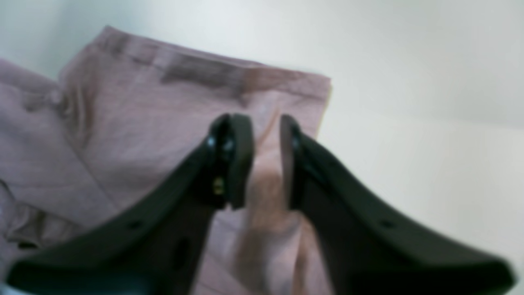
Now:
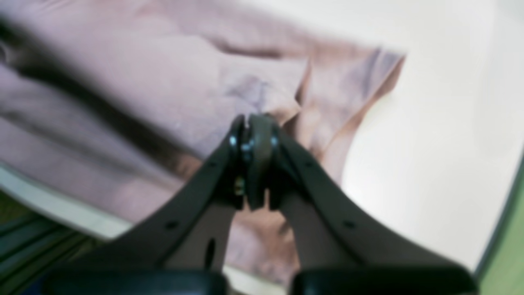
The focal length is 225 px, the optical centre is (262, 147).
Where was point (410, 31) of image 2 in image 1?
[434, 188]
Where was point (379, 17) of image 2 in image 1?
[389, 173]
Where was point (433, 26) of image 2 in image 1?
[469, 179]
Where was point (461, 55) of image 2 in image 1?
[512, 215]
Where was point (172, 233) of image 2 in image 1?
on the gripper
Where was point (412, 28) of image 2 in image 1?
[436, 184]
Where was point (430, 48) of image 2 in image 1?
[463, 208]
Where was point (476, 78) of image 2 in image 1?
out of view
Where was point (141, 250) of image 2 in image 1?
on the gripper
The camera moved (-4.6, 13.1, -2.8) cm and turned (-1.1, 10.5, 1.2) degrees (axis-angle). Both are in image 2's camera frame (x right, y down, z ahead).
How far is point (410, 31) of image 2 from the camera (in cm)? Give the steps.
Match in image 1: (434, 188)
Lens distortion: small
Corrected for the turn = (434, 188) rotated by (1.1, -10.5, -1.2) degrees = (376, 177)
Parallax in y = 177 - 31 = 146 px
Pixels from centre = 177 - 147 = 30 px
Depth = (focal length × move down - pixels from centre × move ahead) / parallax = (225 × 13.1 - 30 × (-2.8)) / 146 = (2947.5 - (-84)) / 146 = 3031.5 / 146 = 20.8 cm
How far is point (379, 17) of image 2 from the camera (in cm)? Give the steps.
Match in image 1: (389, 173)
Lens distortion: small
Corrected for the turn = (389, 173) rotated by (1.1, -10.5, -1.2) degrees = (339, 165)
Parallax in y = 165 - 17 = 148 px
Pixels from centre = 165 - 147 = 18 px
Depth = (focal length × move down - pixels from centre × move ahead) / parallax = (225 × 13.1 - 18 × (-2.8)) / 148 = (2947.5 - (-50.4)) / 148 = 2997.9 / 148 = 20.3 cm
